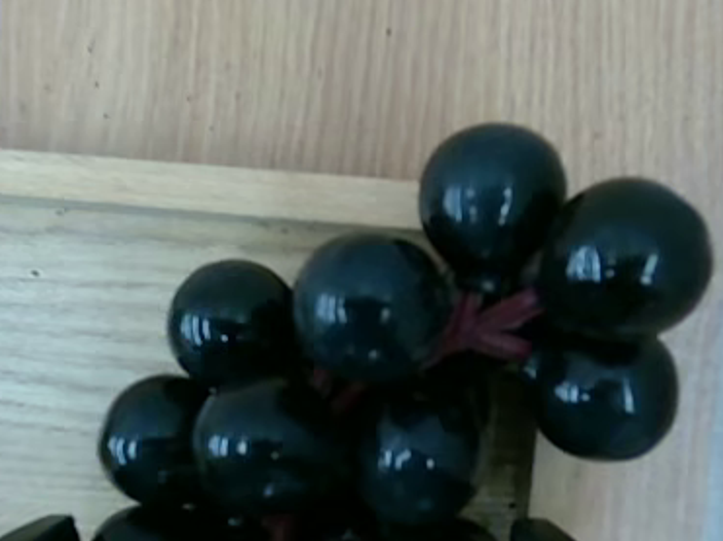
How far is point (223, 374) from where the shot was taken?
0.371ft

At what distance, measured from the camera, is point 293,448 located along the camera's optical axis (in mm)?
99

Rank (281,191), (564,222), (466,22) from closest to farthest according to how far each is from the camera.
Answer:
(564,222) < (281,191) < (466,22)

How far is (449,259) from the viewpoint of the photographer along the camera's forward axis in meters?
0.10

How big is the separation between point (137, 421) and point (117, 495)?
45 mm

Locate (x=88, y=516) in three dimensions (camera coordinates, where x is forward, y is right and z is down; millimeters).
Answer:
(149, -55, 49)

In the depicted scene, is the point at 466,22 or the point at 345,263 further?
the point at 466,22

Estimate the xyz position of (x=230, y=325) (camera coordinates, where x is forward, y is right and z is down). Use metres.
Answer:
(0.112, -0.019, 0.008)

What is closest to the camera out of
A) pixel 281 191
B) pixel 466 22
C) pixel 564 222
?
pixel 564 222

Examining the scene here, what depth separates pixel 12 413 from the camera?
151 mm

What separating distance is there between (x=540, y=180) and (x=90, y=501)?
108mm

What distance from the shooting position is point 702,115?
0.15m

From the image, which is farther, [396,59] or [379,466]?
[396,59]

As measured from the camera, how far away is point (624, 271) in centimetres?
9.0

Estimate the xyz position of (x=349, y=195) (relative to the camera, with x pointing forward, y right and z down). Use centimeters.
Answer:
(13.1, -0.2, -1.2)

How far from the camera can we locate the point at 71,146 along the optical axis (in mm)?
161

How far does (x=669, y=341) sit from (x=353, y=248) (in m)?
0.08

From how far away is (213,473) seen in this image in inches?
3.96

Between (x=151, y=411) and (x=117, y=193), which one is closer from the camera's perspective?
(x=151, y=411)

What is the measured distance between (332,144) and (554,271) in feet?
0.23

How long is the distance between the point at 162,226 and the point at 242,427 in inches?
2.39

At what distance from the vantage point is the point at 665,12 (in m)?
0.15
